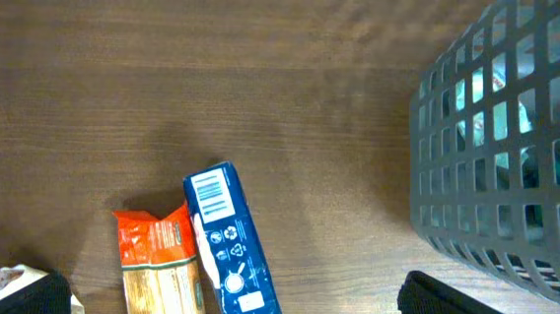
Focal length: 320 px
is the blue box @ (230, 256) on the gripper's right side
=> No.
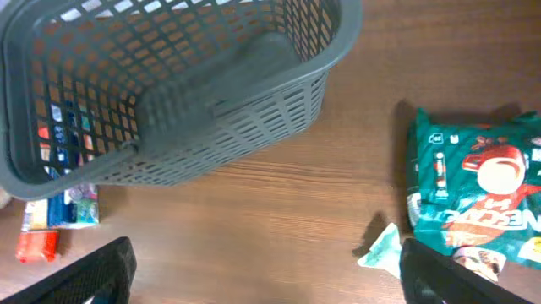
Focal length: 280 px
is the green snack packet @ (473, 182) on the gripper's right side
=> Yes.
